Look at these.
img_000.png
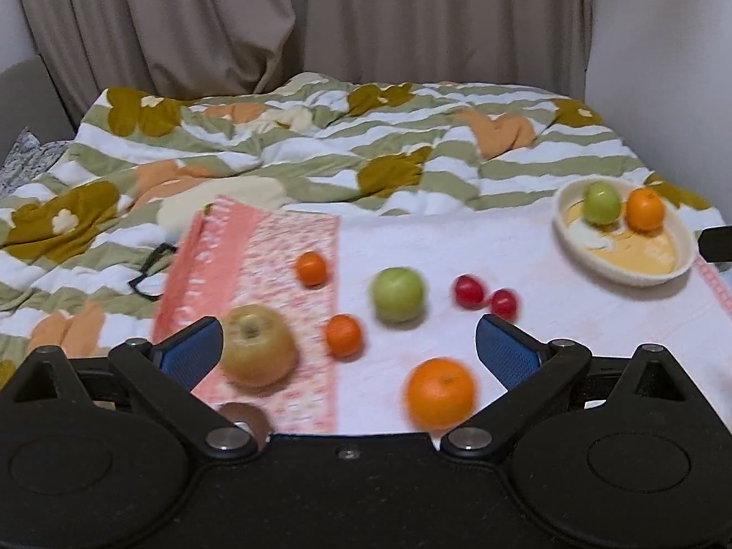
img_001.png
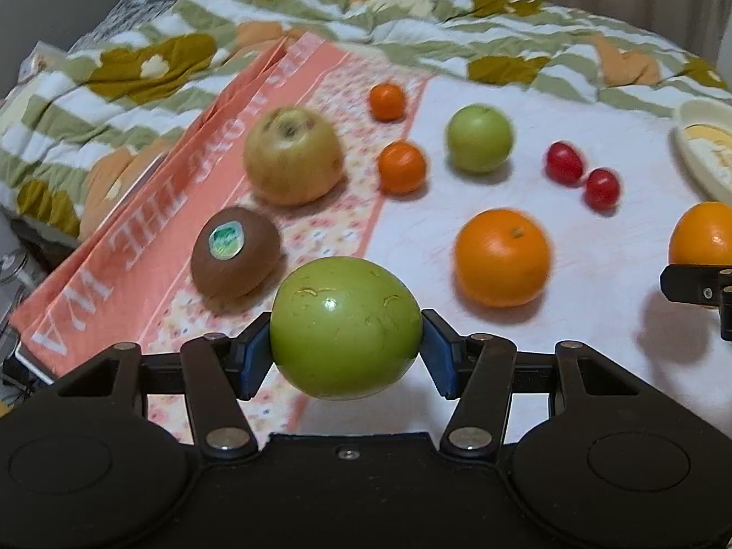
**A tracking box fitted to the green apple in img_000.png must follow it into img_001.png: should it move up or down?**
up

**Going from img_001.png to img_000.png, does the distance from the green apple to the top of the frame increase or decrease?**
increase

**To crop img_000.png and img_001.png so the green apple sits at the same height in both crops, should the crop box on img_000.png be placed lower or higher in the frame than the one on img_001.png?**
lower

